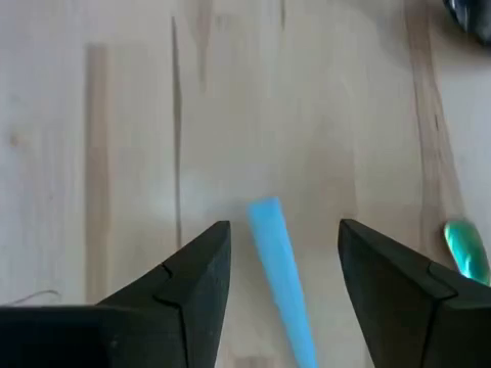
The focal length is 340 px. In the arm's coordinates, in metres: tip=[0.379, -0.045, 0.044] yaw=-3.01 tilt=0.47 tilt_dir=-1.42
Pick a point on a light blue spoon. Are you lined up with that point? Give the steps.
Light blue spoon: pixel (281, 275)
Where the gripper would land: (282, 234)
Error right in the image ≈ 0.000 m
Error up in the image ≈ -0.019 m
Image right, in the arm's axes = (cos(yaw), sin(yaw)) = (cos(-3.01), sin(-3.01)) = (-0.991, -0.131)
Image up, in the arm's axes = (-sin(yaw), cos(yaw)) = (0.131, -0.991)
Move = error right * image right + error up * image up = 0.000 * (-0.991, -0.131) + (-0.019) * (0.131, -0.991) = (-0.002, 0.019) m
Target = tip + move = (0.379, -0.045) + (-0.002, 0.019) = (0.377, -0.026) m
Length of the move = sqrt((-0.002)^2 + 0.019^2) = 0.019 m
Lined up (within 0.02 m)? 0.019 < 0.02, so yes
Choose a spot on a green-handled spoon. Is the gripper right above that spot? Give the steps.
Green-handled spoon: pixel (466, 251)
Where the gripper would land: (282, 234)
Error right in the image ≈ 0.089 m
Error up in the image ≈ -0.009 m
Image right, in the arm's axes = (cos(yaw), sin(yaw)) = (cos(-3.01), sin(-3.01)) = (-0.991, -0.131)
Image up, in the arm's axes = (-sin(yaw), cos(yaw)) = (0.131, -0.991)
Move = error right * image right + error up * image up = 0.089 * (-0.991, -0.131) + (-0.009) * (0.131, -0.991) = (-0.089, -0.003) m
Target = tip + move = (0.379, -0.045) + (-0.089, -0.003) = (0.290, -0.048) m
Length of the move = sqrt((-0.089)^2 + (-0.003)^2) = 0.089 m
Lined up (within 0.02 m)? 0.089 >= 0.02, so no
